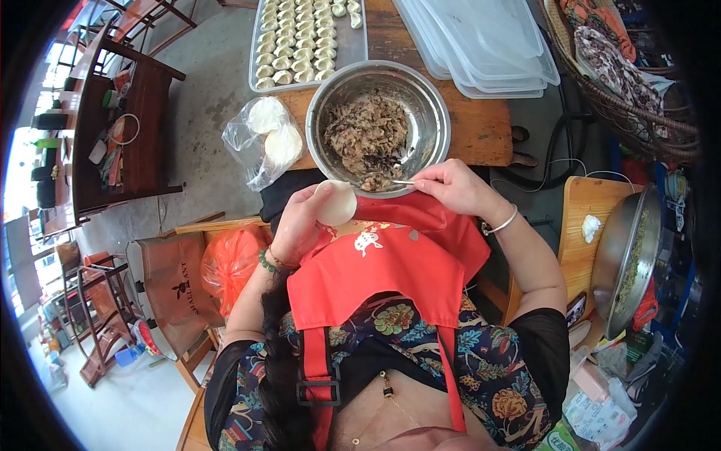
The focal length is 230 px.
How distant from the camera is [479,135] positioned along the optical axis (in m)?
0.441

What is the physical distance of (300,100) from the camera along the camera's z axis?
0.433 metres

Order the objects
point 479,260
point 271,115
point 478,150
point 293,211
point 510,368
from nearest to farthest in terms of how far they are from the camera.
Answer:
point 510,368, point 293,211, point 271,115, point 478,150, point 479,260

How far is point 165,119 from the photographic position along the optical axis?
2.799 ft

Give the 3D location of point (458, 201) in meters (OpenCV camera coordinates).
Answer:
(0.127, -0.026, 0.275)

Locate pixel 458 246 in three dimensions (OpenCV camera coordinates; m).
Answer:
(0.220, 0.055, 0.474)

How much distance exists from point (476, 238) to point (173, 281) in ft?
2.742

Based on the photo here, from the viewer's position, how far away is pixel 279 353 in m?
0.178

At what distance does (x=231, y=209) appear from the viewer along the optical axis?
103.4 centimetres

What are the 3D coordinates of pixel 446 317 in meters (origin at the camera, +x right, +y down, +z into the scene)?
(0.093, 0.101, 0.217)

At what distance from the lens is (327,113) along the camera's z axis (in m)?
0.404

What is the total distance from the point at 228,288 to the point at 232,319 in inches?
8.29

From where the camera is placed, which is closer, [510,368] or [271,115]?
[510,368]

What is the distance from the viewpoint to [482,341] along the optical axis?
194 millimetres

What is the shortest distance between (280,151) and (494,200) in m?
0.360

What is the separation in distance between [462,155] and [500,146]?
11.0 centimetres

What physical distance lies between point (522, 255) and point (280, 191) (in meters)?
0.488

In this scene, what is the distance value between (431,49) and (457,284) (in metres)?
0.405

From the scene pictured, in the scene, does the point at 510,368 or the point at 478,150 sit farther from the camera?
the point at 478,150

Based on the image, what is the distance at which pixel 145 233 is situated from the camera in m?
1.140

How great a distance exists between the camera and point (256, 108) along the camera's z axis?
15.83 inches

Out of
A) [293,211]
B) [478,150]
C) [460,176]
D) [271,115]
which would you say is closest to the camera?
[460,176]

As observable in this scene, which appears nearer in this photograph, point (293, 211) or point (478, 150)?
point (293, 211)
